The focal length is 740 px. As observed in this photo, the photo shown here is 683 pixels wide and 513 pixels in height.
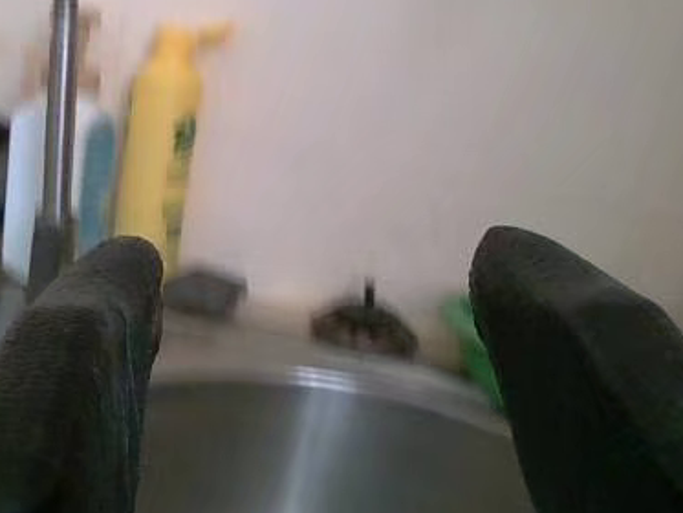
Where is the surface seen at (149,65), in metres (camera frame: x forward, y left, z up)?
(0.480, 0.128, 0.128)

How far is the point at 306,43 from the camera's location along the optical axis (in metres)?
0.506

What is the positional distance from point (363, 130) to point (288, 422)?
0.675 ft

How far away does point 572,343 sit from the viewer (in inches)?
2.94

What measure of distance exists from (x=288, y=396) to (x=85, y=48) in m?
0.264

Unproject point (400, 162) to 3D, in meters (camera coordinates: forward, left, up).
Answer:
(0.525, -0.041, 0.067)

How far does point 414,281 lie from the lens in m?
0.544

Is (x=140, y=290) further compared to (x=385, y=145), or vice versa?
(x=385, y=145)

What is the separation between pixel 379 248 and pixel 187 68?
0.607 feet

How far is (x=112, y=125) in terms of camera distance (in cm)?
49.0

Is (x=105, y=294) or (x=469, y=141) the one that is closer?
(x=105, y=294)

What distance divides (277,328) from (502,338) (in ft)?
1.399

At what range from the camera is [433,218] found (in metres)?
0.534

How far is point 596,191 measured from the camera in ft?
1.735

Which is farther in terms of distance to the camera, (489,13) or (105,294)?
(489,13)

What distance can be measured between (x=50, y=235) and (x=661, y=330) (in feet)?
1.290

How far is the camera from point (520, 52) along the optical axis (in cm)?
50.8

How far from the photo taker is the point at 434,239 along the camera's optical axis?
21.15 inches

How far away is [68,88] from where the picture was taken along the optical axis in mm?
407

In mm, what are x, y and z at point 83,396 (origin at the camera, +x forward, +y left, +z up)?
(62, 22, -12)

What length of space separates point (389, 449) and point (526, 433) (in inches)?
14.59
